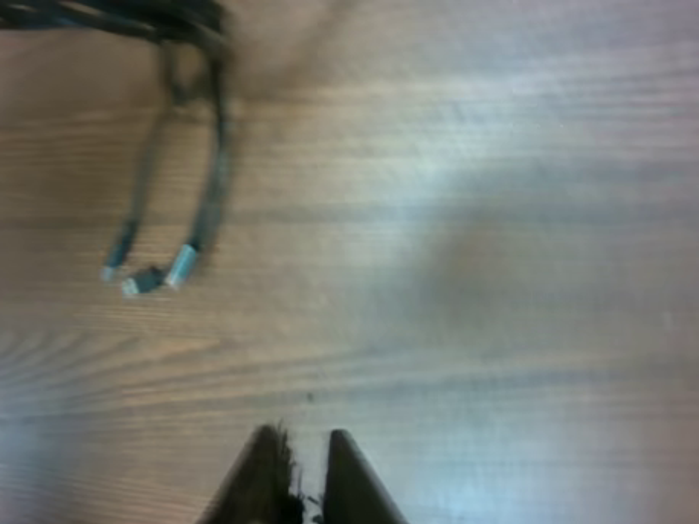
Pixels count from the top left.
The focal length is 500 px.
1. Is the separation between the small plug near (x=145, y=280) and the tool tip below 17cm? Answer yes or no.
no
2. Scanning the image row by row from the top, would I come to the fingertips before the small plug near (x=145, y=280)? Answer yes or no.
no
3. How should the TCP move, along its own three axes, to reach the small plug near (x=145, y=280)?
left 12.4cm / down 8.4cm / forward 25.3cm
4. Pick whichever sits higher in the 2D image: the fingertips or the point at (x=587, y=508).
the fingertips
